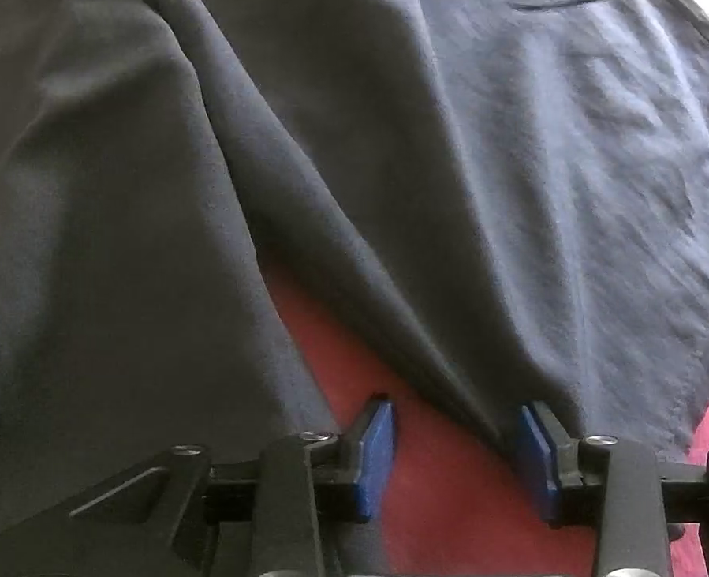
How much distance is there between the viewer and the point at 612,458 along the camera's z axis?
91mm

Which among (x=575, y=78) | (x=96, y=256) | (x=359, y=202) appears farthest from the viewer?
(x=575, y=78)

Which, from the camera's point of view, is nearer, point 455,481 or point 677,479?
point 677,479

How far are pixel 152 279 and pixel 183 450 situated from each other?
0.06m

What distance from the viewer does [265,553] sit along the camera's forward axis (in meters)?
0.07

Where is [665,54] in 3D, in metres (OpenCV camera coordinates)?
(0.146, -0.115, 0.244)

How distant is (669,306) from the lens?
0.19 metres

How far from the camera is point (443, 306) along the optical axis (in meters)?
0.17

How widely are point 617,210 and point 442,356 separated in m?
0.10

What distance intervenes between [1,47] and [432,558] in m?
0.20

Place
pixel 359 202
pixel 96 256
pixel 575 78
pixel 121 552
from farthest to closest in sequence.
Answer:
pixel 575 78 → pixel 359 202 → pixel 96 256 → pixel 121 552

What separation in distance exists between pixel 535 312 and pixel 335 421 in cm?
6.6

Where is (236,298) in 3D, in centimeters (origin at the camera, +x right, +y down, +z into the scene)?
(-2.9, 0.3, 14.5)

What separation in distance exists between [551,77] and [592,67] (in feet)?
0.09

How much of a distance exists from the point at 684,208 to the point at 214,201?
181mm

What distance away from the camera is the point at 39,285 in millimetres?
138

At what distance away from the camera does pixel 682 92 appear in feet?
0.78

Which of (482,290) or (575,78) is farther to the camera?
(575,78)

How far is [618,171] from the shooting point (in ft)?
0.69

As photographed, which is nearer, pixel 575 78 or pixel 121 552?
pixel 121 552

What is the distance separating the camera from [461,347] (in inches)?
6.42

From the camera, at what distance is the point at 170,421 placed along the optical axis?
0.14 metres

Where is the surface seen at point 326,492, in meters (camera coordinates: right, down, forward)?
(-0.005, 0.034, 0.096)
